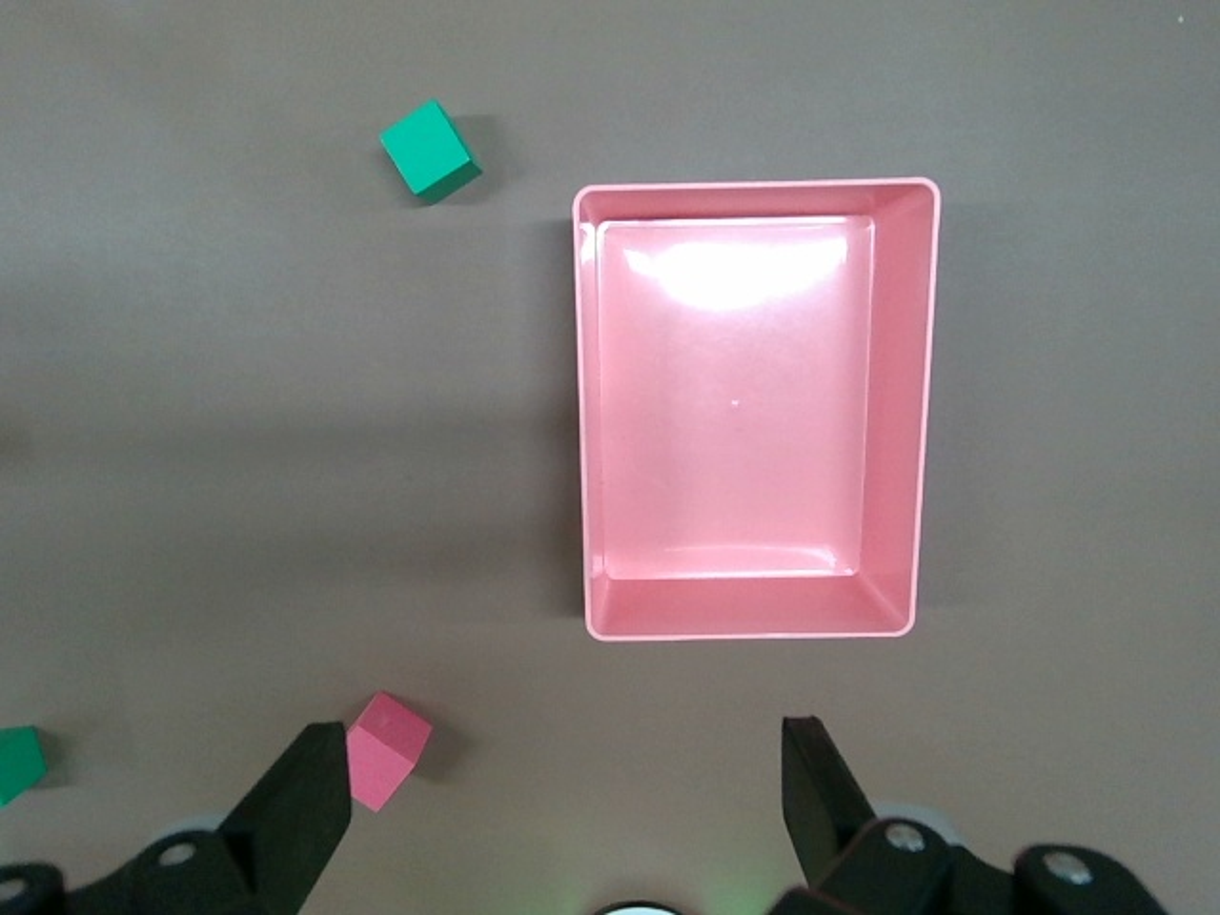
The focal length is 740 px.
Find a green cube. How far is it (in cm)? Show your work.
Location: (429, 153)
Edges: (401, 171), (458, 136)
Size in the image = √((458 - 401)² + (171 - 136)²) = 67 px
Actual size ≈ 4.8 cm
Distance = focal length × actual size / size in the image = 740 × 4.8 / 67 = 53.0 cm
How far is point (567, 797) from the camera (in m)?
0.69
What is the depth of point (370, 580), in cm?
64.8
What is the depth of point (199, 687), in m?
0.67
